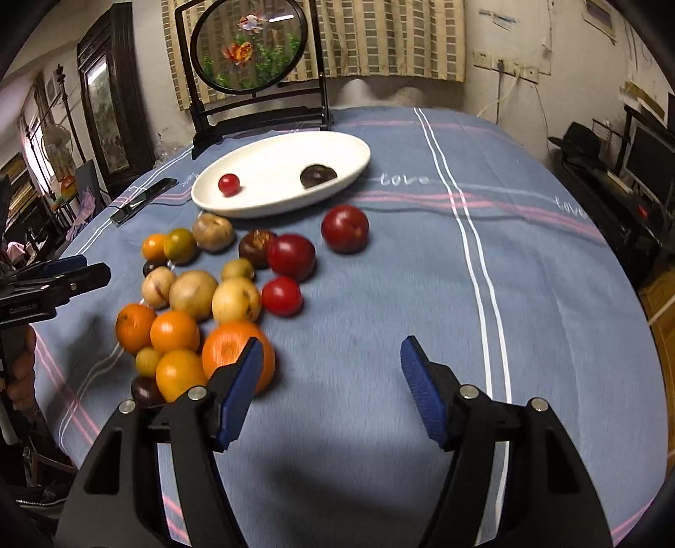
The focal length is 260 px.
Sweeping the wrinkled dark brown-purple round fruit located at (317, 174) farther from the large orange located at (134, 320): fingers go on which side of the wrinkled dark brown-purple round fruit located at (317, 174), left or right, in the camera view?
A: right
B: left
B: left
Would a robot that believes the large orange located at (134, 320) is further left than the small red fruit located at (282, 297) in this view be mistaken?
A: yes
B: no
B: no
Which of the wrinkled dark brown-purple round fruit located at (317, 174) or the large orange located at (134, 320) could a straight wire from the camera reach using the shorter length?
A: the wrinkled dark brown-purple round fruit
B: the large orange
B: the large orange
